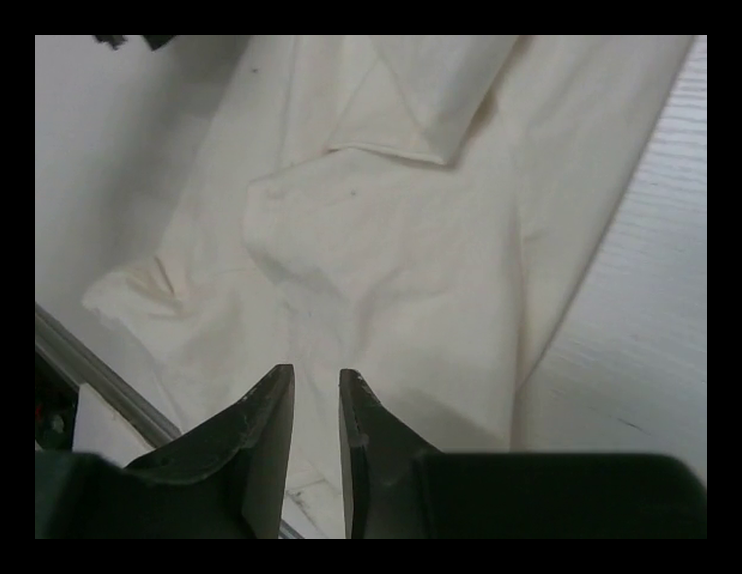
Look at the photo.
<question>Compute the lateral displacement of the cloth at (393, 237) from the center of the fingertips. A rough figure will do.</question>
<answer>right 3 cm</answer>
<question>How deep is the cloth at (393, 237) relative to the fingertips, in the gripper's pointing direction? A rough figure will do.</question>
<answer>8 cm</answer>
